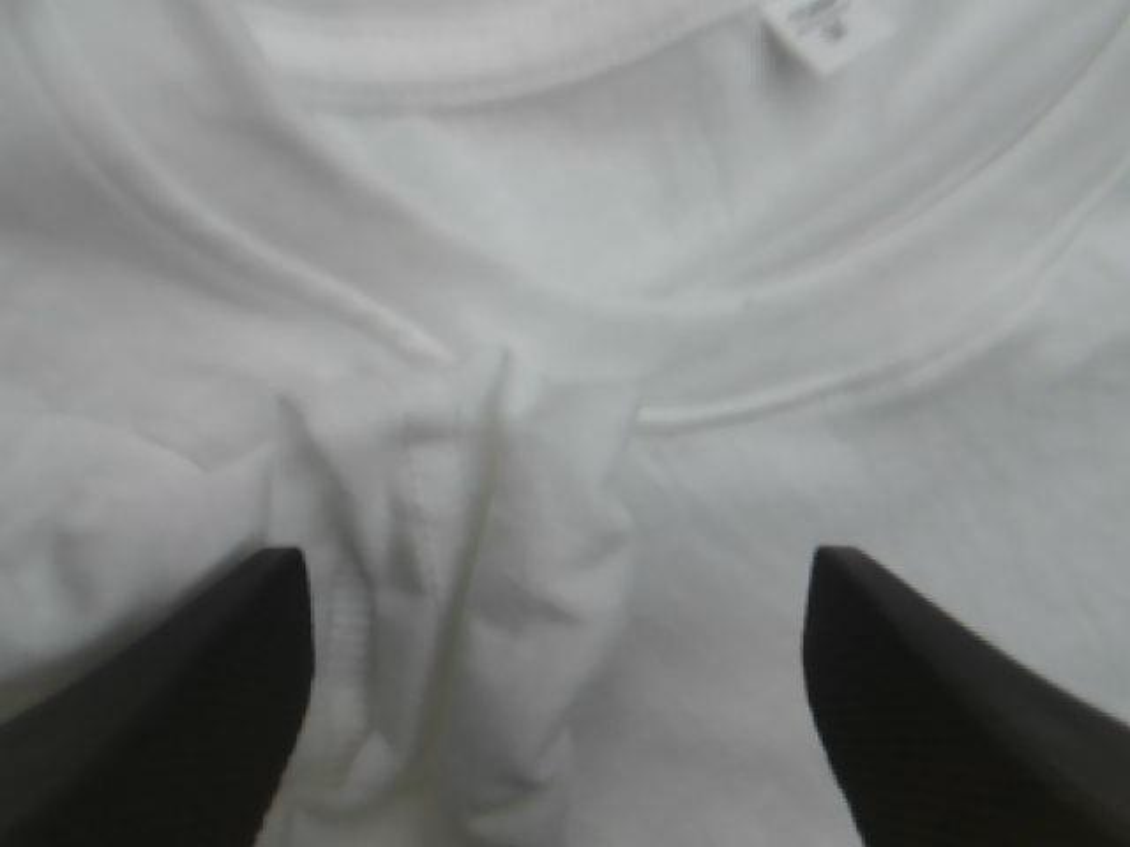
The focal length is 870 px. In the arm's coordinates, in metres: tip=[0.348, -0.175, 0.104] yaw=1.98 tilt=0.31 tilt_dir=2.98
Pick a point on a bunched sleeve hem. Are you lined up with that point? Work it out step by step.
Bunched sleeve hem: at (475, 479)
Where the gripper would land: (569, 609)
Gap right in the image ≈ -0.012 m
Gap up in the image ≈ 0.018 m
Image right, in the arm's axes = (cos(yaw), sin(yaw)) = (cos(1.98), sin(1.98)) = (-0.398, 0.917)
Image up, in the arm's axes = (-sin(yaw), cos(yaw)) = (-0.917, -0.398)
Move = gap right · image right + gap up · image up = -0.012 · (-0.398, 0.917) + 0.018 · (-0.917, -0.398) = (-0.012, -0.018) m
New position = tip + move = (0.348, -0.175) + (-0.012, -0.018) = (0.336, -0.193) m
Length of the move = √((-0.012)² + (-0.018)²) = 0.022 m
Lined up (within 0.02 m)? 0.022 ≥ 0.02, so no
